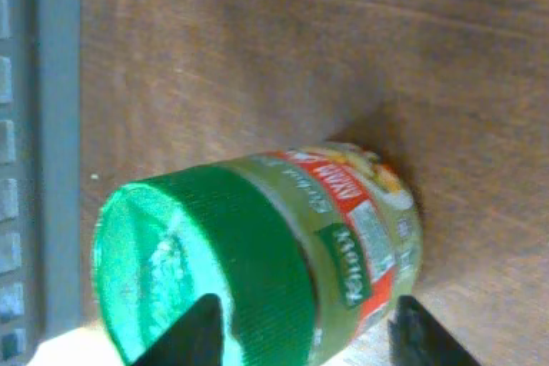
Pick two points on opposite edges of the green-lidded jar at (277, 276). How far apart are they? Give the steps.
Actual size ~ 9.7 cm
Edges: (101, 311), (419, 248)
Size in pixels = sqrt((419 - 101)**2 + (311 - 248)**2) = 324 px
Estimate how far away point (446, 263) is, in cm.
15.5
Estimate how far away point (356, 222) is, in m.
0.126
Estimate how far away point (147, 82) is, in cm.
25.6
